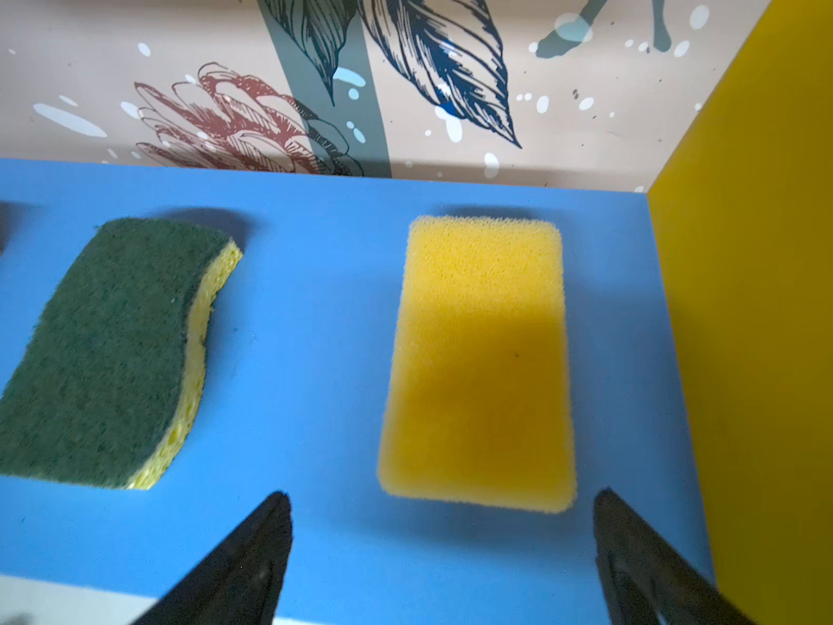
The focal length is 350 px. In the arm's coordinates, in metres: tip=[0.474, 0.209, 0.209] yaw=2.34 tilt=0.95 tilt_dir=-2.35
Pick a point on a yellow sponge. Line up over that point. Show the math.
Yellow sponge: at (477, 426)
Going straight down, the gripper lands at: (442, 506)
Gap right in the image ≈ 0.014 m
Gap up in the image ≈ 0.024 m
Image right, in the arm's axes = (cos(yaw), sin(yaw)) = (cos(2.34), sin(2.34)) = (-0.696, 0.718)
Image up, in the arm's axes = (-sin(yaw), cos(yaw)) = (-0.718, -0.696)
Move = gap right × image right + gap up × image up = 0.014 × (-0.696, 0.718) + 0.024 × (-0.718, -0.696) = (-0.027, -0.007) m
Goal = tip + move = (0.474, 0.209) + (-0.027, -0.007) = (0.447, 0.202) m
Distance to move = √((-0.027)² + (-0.007)²) = 0.028 m
Lined up before the move (within 0.02 m)? 0.028 ≥ 0.02, so no
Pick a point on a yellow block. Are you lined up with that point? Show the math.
Yellow block: at (796, 200)
Going straight down, the gripper lands at: (442, 506)
Gap right in the image ≈ 0.109 m
Gap up in the image ≈ 0.075 m
Image right, in the arm's axes = (cos(yaw), sin(yaw)) = (cos(2.34), sin(2.34)) = (-0.696, 0.718)
Image up, in the arm's axes = (-sin(yaw), cos(yaw)) = (-0.718, -0.696)
Move = gap right × image right + gap up × image up = 0.109 × (-0.696, 0.718) + 0.075 × (-0.718, -0.696) = (-0.130, 0.026) m
Goal = tip + move = (0.474, 0.209) + (-0.130, 0.026) = (0.344, 0.235) m
Distance to move = √((-0.130)² + 0.026²) = 0.133 m
Lined up (within 0.02 m)? 0.133 ≥ 0.02, so no
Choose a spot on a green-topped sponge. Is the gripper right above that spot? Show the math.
Green-topped sponge: at (92, 417)
Going straight down, the gripper lands at: (442, 506)
Gap right in the image ≈ -0.135 m
Gap up in the image ≈ 0.029 m
Image right, in the arm's axes = (cos(yaw), sin(yaw)) = (cos(2.34), sin(2.34)) = (-0.696, 0.718)
Image up, in the arm's axes = (-sin(yaw), cos(yaw)) = (-0.718, -0.696)
Move = gap right × image right + gap up × image up = -0.135 × (-0.696, 0.718) + 0.029 × (-0.718, -0.696) = (0.073, -0.117) m
Goal = tip + move = (0.474, 0.209) + (0.073, -0.117) = (0.547, 0.092) m
Distance to move = √(0.073² + (-0.117)²) = 0.138 m
Lined up (within 0.02 m)? 0.138 ≥ 0.02, so no
